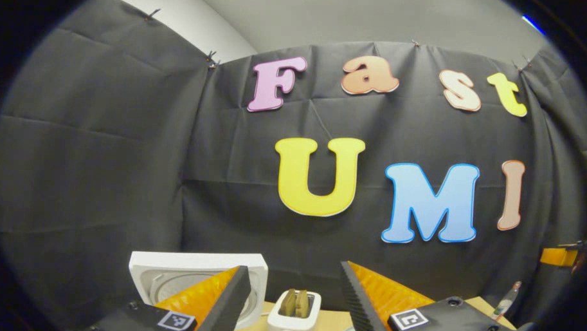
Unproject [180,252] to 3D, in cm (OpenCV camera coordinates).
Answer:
(-58.0, 49.0, 84.5)

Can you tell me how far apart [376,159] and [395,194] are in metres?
0.16

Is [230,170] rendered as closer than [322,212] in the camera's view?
No

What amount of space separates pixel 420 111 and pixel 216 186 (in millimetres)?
936

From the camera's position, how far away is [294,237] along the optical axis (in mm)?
725

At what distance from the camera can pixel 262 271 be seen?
323mm

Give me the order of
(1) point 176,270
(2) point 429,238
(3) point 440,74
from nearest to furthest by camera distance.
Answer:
(1) point 176,270 < (2) point 429,238 < (3) point 440,74

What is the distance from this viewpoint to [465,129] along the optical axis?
592 millimetres

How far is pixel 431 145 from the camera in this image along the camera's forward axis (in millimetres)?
634

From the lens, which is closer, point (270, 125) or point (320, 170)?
point (320, 170)

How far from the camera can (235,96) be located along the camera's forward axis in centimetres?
99.1

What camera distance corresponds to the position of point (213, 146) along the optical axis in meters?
0.94

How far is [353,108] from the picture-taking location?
2.580ft

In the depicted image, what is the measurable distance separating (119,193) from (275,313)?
2.521ft

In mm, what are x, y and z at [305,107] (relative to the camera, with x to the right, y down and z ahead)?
(53, -284, 860)

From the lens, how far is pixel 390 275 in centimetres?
59.3

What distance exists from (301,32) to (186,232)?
275.1 centimetres

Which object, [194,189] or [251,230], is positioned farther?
[194,189]

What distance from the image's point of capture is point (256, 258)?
0.34 m

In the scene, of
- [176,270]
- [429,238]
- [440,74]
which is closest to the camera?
[176,270]

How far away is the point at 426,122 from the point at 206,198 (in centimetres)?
100.5

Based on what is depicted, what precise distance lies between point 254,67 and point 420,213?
1121 millimetres

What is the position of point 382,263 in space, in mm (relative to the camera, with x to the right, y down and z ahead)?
(323, 394, 614)
